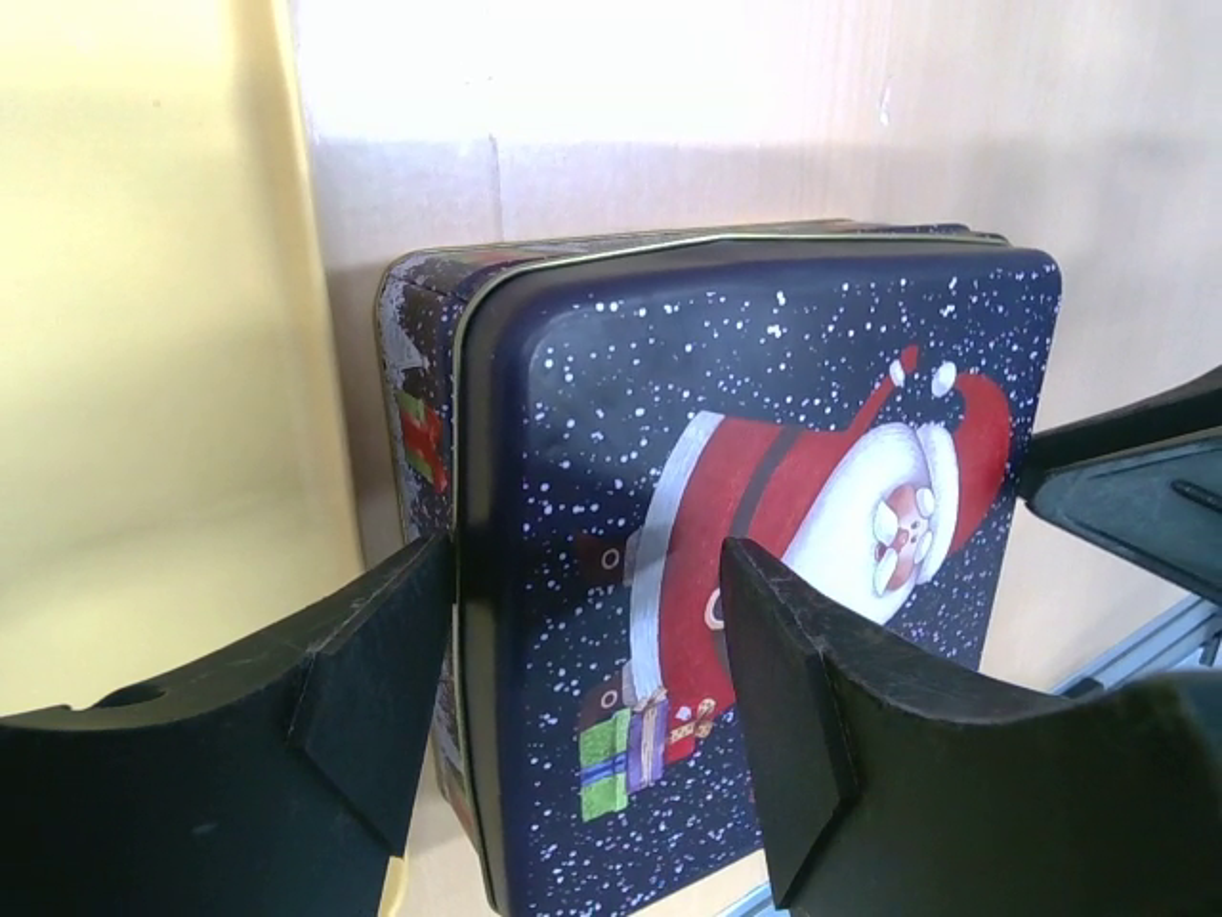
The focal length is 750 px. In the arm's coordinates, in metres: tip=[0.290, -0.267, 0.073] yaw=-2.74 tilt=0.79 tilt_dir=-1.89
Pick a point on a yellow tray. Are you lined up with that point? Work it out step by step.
Yellow tray: at (153, 344)
Spot straight below the gripper: (586, 550)
Offset right in the image: about -0.066 m
Offset up in the image: about 0.040 m
Image right, in the arm's axes = (cos(yaw), sin(yaw)) = (cos(-2.74), sin(-2.74)) = (-0.920, -0.391)
Image up, in the arm's axes = (-sin(yaw), cos(yaw)) = (0.391, -0.920)
Move = offset right * image right + offset up * image up = -0.066 * (-0.920, -0.391) + 0.040 * (0.391, -0.920) = (0.076, -0.011) m
Goal = tip + move = (0.290, -0.267) + (0.076, -0.011) = (0.366, -0.278) m
Distance to move = sqrt(0.076^2 + (-0.011)^2) = 0.077 m
Lined up (within 0.02 m)? 0.077 >= 0.02, so no
